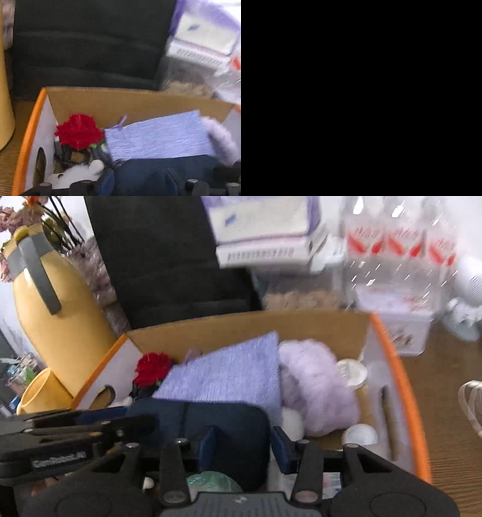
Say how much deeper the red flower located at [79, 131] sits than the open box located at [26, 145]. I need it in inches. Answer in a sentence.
Measured from the camera, the red flower located at [79, 131] sits behind the open box located at [26, 145] by 2.8 in.
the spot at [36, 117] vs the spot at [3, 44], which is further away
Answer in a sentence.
Of the spot at [36, 117] and the spot at [3, 44], the more remote from the camera is the spot at [3, 44].
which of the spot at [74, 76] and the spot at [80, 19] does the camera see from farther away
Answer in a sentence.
Given the spot at [74, 76] and the spot at [80, 19], the farther one from the lens is the spot at [74, 76].
